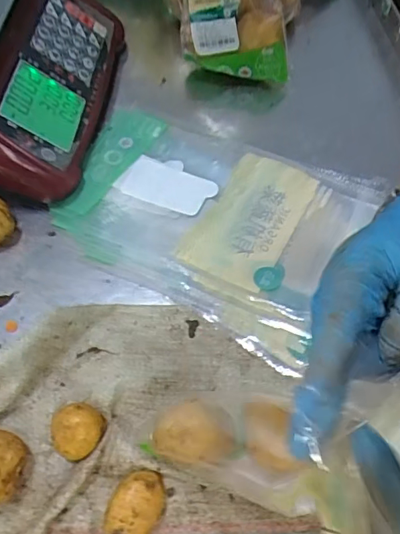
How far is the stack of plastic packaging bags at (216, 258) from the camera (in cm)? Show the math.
Endpoints: (50, 210), (308, 330)
Physical span ≈ 33.8 cm
Apparent span = sqrt((308 - 50)^2 + (330 - 210)^2) = 285 px
Focal length ≈ 490 px
Distance from the camera = focal length * physical span / apparent span = 490 * 33.8 / 285 = 58.1 cm
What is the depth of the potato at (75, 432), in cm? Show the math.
Endpoints: (77, 402), (77, 462)
Physical span ≈ 5.7 cm
Apparent span = 462 - 402 = 60 px
Distance from the camera = focal length * physical span / apparent span = 490 * 5.7 / 60 = 46.5 cm
